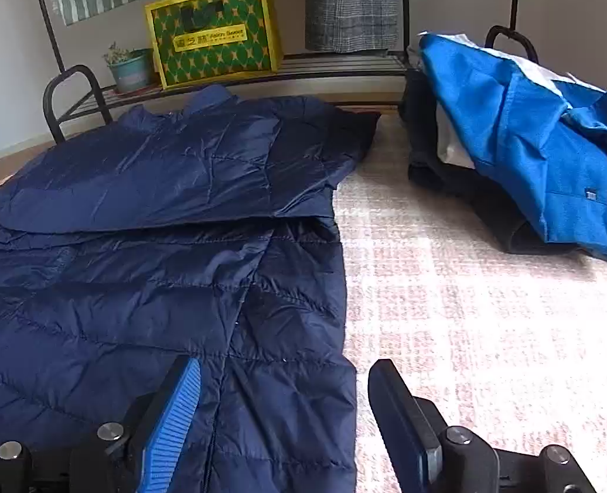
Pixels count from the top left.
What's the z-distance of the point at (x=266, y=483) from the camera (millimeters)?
150
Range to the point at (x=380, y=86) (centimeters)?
131.5
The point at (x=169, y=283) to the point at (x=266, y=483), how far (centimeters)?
14.7
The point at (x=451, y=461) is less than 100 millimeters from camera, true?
yes
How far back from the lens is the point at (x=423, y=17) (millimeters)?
1103
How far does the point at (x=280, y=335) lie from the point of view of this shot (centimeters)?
20.3
